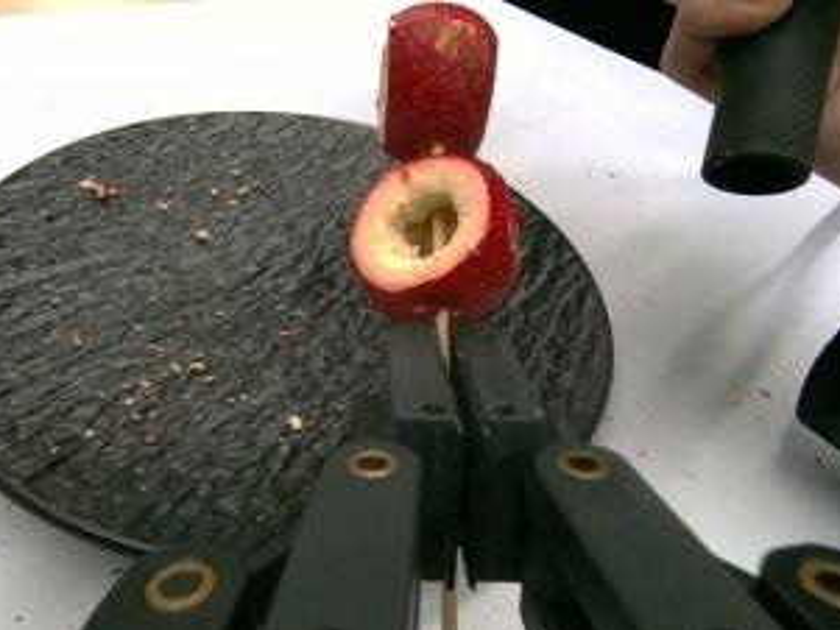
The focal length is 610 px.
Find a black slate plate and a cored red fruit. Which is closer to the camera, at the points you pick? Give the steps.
Black slate plate: at (129, 347), depth ≈ 17.5 cm
Cored red fruit: at (417, 280), depth ≈ 9.7 cm
Compare the depths: 9.7 < 17.5
Closer to the camera: cored red fruit
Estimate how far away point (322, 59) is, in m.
0.379
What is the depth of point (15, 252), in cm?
18.7
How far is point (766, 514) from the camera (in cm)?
18.0
